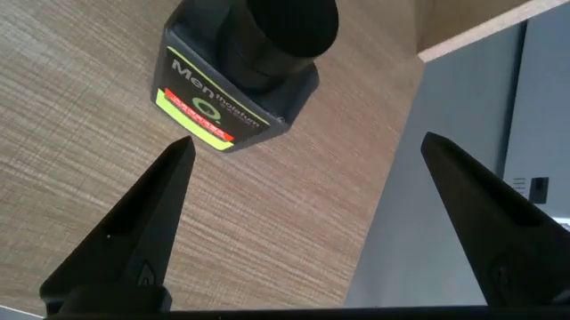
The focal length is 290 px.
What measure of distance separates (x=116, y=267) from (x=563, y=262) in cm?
10.4

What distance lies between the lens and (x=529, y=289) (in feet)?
0.235

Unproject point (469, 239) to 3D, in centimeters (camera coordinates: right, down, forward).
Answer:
(6.1, 2.7, 9.4)

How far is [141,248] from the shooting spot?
0.242 feet

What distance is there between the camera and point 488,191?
0.291 feet

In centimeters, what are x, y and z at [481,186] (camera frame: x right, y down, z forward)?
(6.2, 0.9, 9.1)

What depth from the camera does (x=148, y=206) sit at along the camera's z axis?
0.276ft

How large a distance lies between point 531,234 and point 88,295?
0.106m

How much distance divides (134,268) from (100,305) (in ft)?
0.044

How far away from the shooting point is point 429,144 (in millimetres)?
118

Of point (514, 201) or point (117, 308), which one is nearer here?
point (117, 308)

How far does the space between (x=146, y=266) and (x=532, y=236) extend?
0.330 feet

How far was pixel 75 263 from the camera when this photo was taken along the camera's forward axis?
68mm

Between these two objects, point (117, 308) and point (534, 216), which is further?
point (534, 216)

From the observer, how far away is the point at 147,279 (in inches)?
3.06

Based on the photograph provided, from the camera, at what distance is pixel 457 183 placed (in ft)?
0.329

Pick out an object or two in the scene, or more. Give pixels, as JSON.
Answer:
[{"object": "bottle", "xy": [240, 76]}]
